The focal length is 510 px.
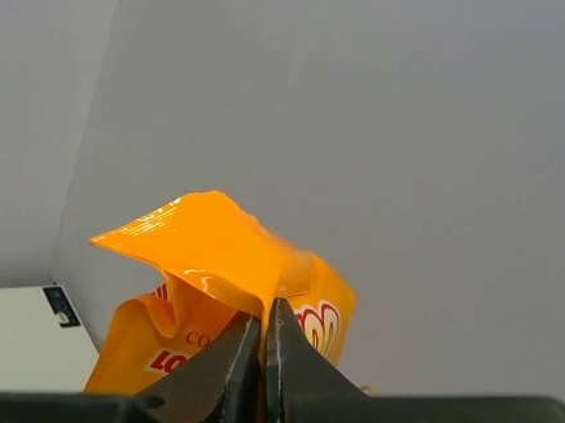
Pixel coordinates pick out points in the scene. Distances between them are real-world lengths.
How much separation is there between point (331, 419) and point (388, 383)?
1.463 feet

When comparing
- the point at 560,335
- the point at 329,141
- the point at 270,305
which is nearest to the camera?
the point at 270,305

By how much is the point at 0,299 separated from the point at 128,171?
328mm

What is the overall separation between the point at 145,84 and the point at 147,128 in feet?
0.203

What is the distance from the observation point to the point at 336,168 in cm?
50.0

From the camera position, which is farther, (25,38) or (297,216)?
(25,38)

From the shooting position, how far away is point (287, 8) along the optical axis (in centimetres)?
54.8

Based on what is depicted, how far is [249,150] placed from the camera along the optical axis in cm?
58.7

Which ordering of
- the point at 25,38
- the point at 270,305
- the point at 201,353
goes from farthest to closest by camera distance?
the point at 25,38 > the point at 270,305 > the point at 201,353

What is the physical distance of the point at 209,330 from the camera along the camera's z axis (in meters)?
0.140

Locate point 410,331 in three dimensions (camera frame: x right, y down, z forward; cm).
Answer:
(11.1, 10.5, 43.4)

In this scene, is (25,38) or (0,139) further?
(0,139)

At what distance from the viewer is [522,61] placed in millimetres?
382

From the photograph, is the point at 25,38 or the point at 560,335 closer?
the point at 560,335

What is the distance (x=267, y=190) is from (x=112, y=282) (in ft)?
1.236

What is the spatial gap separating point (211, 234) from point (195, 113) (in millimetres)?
534

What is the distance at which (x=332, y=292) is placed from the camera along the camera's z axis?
0.180 m

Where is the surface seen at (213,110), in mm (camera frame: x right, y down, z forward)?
(-85, -122, 633)

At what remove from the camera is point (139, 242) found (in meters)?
0.137

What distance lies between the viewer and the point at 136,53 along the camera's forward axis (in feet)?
2.460

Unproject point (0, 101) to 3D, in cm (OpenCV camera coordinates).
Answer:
(-41.4, -16.0, 75.9)

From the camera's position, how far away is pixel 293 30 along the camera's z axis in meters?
0.542

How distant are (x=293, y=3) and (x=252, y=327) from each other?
492 millimetres
